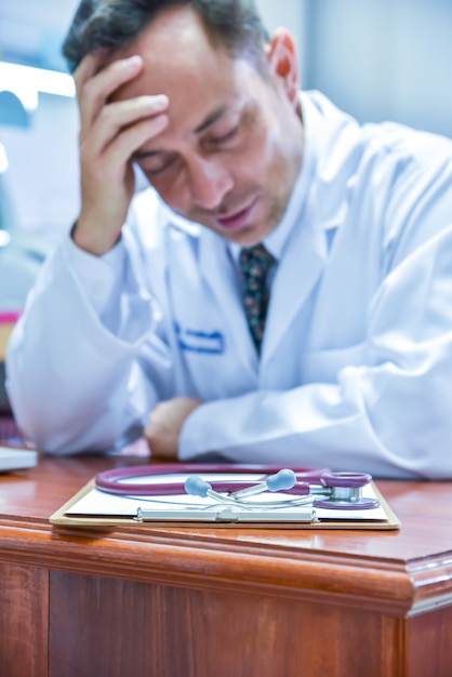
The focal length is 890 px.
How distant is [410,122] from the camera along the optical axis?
6.19ft

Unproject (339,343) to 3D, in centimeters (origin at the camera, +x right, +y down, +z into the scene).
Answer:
(15, 1, 117)

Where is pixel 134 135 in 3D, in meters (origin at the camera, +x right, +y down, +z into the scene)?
(-0.11, -0.25, 1.10)

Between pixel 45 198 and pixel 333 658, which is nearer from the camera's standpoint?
pixel 333 658

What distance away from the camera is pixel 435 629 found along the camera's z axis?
0.55 meters

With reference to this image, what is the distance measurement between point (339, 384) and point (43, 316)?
1.32ft

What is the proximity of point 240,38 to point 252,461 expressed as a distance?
555 millimetres

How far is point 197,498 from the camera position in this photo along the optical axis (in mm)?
690

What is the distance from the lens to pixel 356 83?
1.94 meters

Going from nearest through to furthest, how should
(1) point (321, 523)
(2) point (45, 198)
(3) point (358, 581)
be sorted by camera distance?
1. (3) point (358, 581)
2. (1) point (321, 523)
3. (2) point (45, 198)

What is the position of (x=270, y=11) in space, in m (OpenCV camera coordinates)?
(0.10, -0.73, 1.97)

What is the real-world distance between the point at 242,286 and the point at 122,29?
0.38 m

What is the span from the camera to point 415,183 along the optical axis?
3.71ft

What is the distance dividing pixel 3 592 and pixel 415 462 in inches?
18.0

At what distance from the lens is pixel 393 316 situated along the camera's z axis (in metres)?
1.02

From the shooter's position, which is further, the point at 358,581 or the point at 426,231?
the point at 426,231

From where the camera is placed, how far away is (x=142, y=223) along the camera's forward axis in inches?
55.7

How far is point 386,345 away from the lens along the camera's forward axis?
1008 mm

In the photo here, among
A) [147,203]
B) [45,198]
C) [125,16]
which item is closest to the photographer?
[125,16]

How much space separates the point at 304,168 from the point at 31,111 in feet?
2.75

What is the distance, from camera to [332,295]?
1.16 meters

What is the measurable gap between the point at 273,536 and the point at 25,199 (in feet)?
4.65

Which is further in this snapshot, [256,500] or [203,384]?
[203,384]
